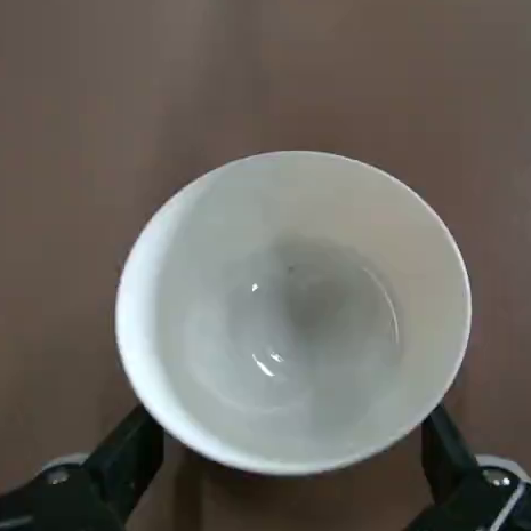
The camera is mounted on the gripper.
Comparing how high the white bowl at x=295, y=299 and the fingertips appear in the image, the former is higher.
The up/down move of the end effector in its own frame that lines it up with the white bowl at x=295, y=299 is 0.032m up.
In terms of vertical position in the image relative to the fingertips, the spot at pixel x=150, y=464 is further down.
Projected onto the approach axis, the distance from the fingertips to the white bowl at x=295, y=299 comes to 0.038m.
